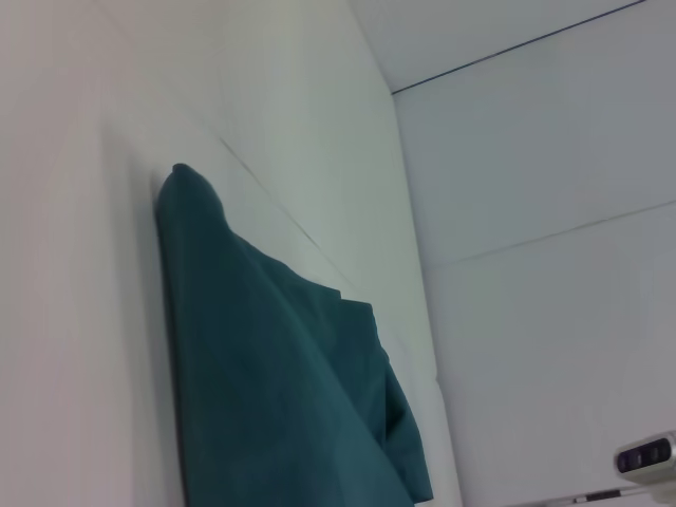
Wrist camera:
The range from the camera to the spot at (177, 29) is 45 centimetres.
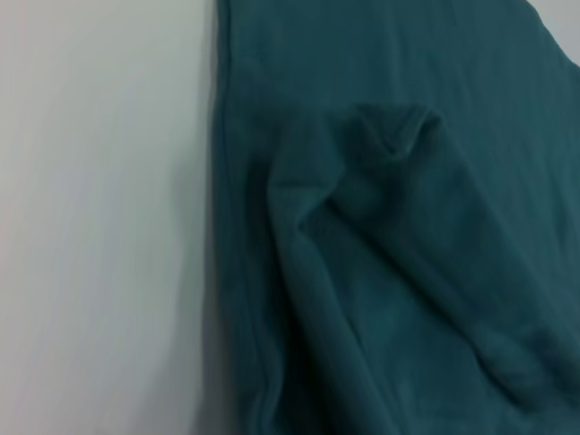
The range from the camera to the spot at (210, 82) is 25 centimetres.
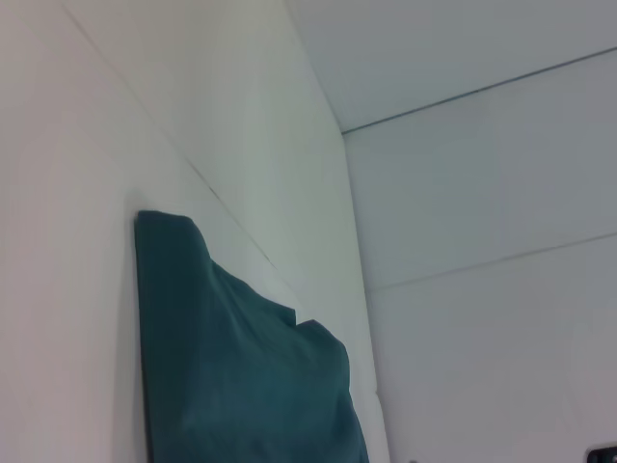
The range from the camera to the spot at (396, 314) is 100 centimetres.
